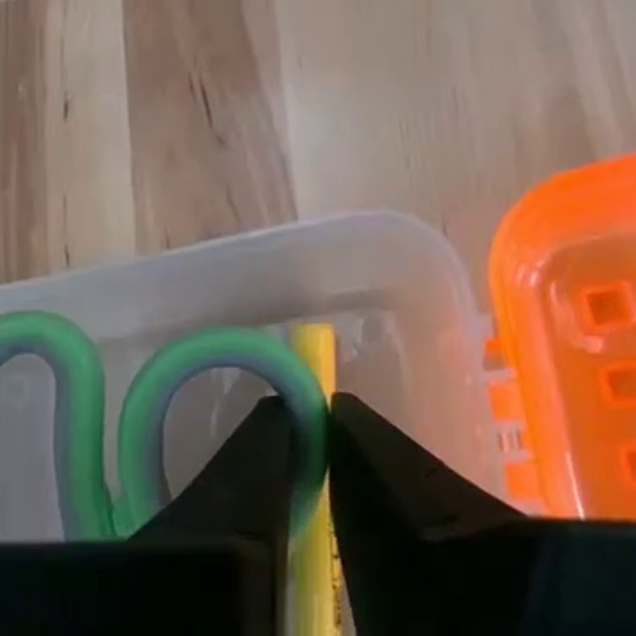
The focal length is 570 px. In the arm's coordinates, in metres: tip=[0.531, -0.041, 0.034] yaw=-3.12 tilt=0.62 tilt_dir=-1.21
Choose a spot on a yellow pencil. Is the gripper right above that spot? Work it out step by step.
Yellow pencil: pixel (322, 345)
Going straight down, the gripper lands at: (320, 421)
Error right in the picture: about 0.003 m
Error up in the picture: about 0.015 m
Picture right, in the arm's axes = (cos(yaw), sin(yaw)) = (cos(-3.12), sin(-3.12)) = (-1.000, -0.022)
Picture up, in the arm's axes = (-sin(yaw), cos(yaw)) = (0.022, -1.000)
Move = error right * picture right + error up * picture up = 0.003 * (-1.000, -0.022) + 0.015 * (0.022, -1.000) = (-0.003, -0.015) m
Goal = tip + move = (0.531, -0.041) + (-0.003, -0.015) = (0.528, -0.056) m
Length of the move = sqrt((-0.003)^2 + (-0.015)^2) = 0.015 m
Lined up (within 0.02 m)? 0.015 < 0.02, so yes
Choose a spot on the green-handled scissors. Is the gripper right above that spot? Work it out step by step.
Green-handled scissors: pixel (83, 424)
Going straight down, the gripper lands at: (320, 421)
Error right in the picture: about -0.042 m
Error up in the picture: about -0.002 m
Picture right, in the arm's axes = (cos(yaw), sin(yaw)) = (cos(-3.12), sin(-3.12)) = (-1.000, -0.022)
Picture up, in the arm's axes = (-sin(yaw), cos(yaw)) = (0.022, -1.000)
Move = error right * picture right + error up * picture up = -0.042 * (-1.000, -0.022) + (-0.002) * (0.022, -1.000) = (0.042, 0.003) m
Goal = tip + move = (0.531, -0.041) + (0.042, 0.003) = (0.573, -0.038) m
Length of the move = sqrt(0.042^2 + 0.003^2) = 0.042 m
Lined up (within 0.02 m)? 0.042 >= 0.02, so no
